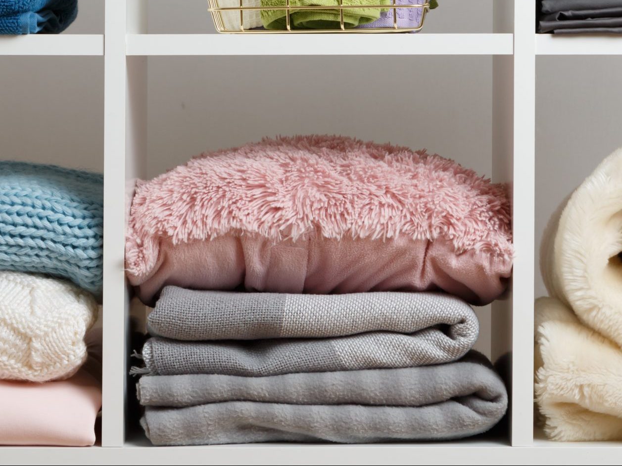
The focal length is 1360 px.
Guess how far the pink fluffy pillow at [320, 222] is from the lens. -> 45.8 inches
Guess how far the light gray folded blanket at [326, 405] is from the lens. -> 46.1 inches
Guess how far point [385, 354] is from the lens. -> 45.7 inches
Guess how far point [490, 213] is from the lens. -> 46.4 inches
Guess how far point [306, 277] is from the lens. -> 47.4 inches
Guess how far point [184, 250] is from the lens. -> 46.8 inches
